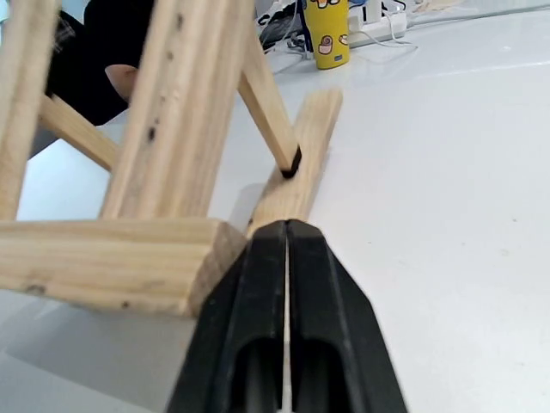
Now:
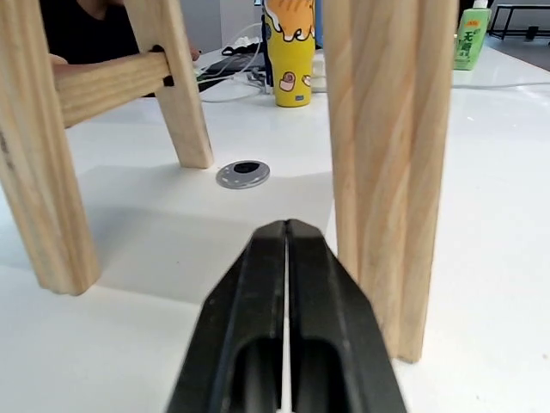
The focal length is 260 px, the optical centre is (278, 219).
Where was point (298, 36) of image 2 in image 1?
[331, 1]
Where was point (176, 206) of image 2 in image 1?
[253, 166]
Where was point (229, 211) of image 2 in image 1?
hidden
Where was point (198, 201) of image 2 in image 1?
[267, 160]
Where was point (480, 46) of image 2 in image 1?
out of view
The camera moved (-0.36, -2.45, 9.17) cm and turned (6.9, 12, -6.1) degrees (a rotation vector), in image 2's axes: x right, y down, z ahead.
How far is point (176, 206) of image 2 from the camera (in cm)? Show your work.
In image 1: (253, 166)
Lens distortion: small
With the camera's turn undone = (253, 166) rotated by (-6.9, -12, 6.1) degrees = (201, 191)
Disparity in x = 201 − 176 = 25 px
Pixels from centre = 201 − 278 = -77 px
Depth = (focal length × move right − pixels from centre × move ahead) / disparity = (260 × (-0.36) − (-77) × 9.17) / 25 = (-93.6 − (-706.09)) / 25 = 612.49 / 25 = 24.5 cm
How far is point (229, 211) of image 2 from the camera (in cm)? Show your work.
In image 1: hidden, so can't triangulate
Estimated depth ≈ 23.1 cm
